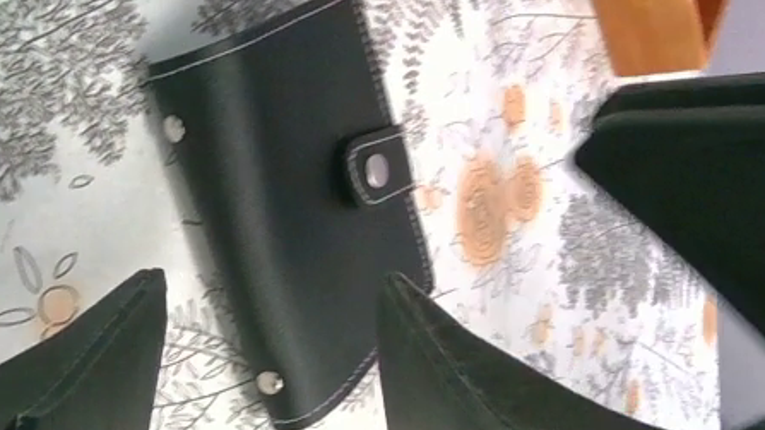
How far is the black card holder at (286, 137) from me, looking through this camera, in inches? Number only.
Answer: 7.7
